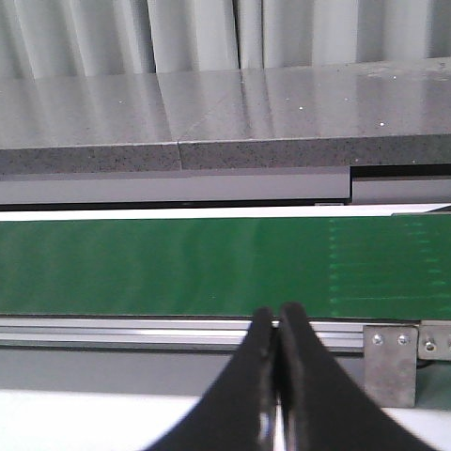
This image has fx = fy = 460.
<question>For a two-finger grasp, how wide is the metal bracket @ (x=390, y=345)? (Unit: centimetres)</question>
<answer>Best guess: 3.1 cm.</answer>
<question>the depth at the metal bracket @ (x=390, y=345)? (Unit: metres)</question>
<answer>It's 0.288 m away.</answer>
